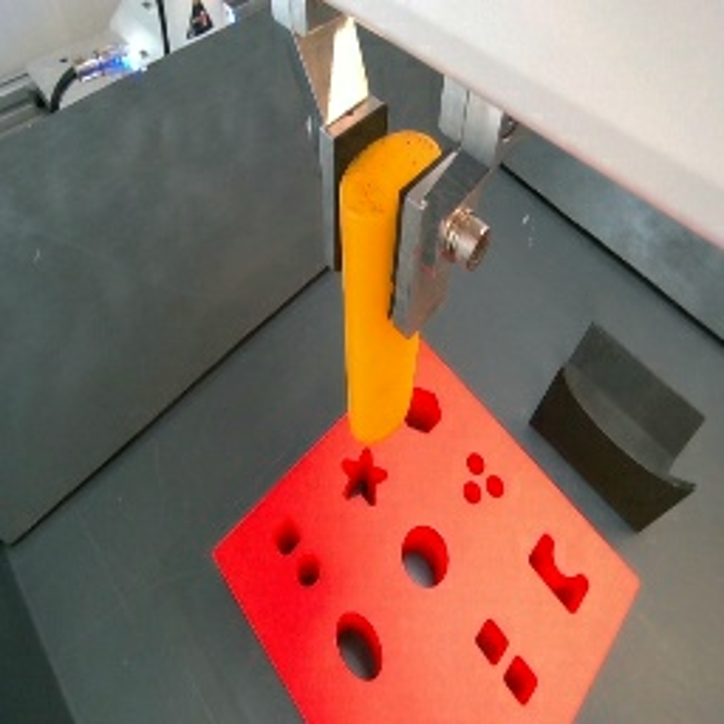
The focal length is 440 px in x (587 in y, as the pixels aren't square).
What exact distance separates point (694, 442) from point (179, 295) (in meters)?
0.517

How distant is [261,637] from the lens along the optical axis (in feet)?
0.988

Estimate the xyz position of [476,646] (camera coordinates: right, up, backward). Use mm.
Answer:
(85, -146, -305)

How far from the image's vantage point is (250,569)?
0.320m

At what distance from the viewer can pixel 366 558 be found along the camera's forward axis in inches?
12.88

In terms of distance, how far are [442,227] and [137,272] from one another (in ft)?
1.170

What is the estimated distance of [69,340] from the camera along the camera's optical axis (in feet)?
1.204

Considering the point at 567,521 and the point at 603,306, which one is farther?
the point at 603,306

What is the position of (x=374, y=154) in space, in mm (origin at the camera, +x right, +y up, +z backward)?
(6, 48, -134)

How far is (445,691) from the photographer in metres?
0.292

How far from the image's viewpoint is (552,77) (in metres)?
0.065

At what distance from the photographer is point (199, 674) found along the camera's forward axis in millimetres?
333

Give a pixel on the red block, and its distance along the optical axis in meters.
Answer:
(428, 555), 0.362 meters

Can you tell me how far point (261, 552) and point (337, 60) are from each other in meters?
0.270

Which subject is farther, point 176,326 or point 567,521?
point 176,326

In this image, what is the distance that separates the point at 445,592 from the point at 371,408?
0.611ft

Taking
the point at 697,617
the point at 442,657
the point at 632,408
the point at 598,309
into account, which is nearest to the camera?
the point at 442,657

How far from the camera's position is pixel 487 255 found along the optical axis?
1.765ft
